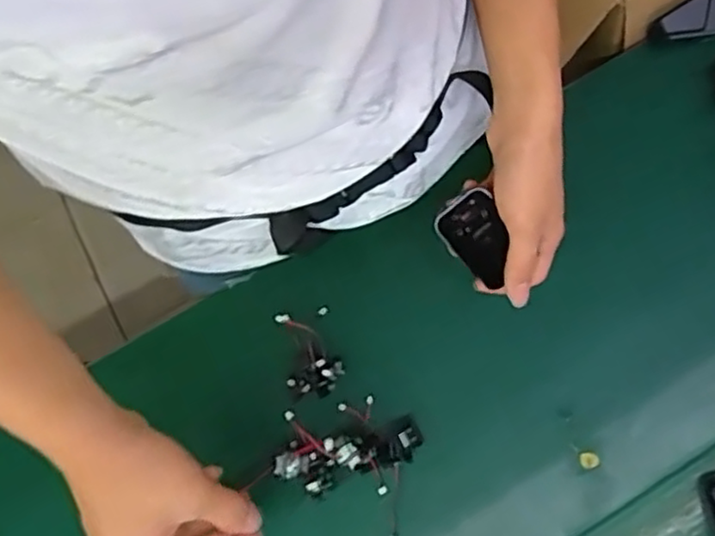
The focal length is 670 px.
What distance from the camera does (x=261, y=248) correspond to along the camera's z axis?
506mm

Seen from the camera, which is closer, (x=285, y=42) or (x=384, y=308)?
(x=285, y=42)

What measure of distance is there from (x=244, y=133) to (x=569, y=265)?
0.278 m

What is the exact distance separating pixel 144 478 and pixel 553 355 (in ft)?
0.894

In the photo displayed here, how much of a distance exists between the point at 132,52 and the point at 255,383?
0.335 metres

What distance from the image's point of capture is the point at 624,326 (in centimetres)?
47.7

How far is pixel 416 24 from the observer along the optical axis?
1.147ft

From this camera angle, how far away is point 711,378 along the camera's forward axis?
0.458 meters

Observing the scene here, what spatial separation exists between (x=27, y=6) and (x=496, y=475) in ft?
1.330

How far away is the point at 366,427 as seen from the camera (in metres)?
0.524

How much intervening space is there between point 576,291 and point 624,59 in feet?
0.677

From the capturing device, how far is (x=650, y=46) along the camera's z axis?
51.4 centimetres

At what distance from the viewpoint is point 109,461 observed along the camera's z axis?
43.4cm

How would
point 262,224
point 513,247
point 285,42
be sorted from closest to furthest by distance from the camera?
point 285,42, point 513,247, point 262,224

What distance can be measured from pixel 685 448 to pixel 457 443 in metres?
0.168

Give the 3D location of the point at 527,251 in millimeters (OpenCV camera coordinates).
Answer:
(109, -10, 415)

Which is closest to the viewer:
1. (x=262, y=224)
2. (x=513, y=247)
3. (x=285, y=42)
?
(x=285, y=42)

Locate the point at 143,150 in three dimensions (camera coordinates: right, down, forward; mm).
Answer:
(-97, -58, 347)

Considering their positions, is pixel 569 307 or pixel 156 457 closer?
pixel 156 457

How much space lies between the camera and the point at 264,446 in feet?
1.840

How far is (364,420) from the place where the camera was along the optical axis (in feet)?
1.720

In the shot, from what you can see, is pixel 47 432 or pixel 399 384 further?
pixel 399 384

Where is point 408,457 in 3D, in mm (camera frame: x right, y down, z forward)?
(42, 134, 503)
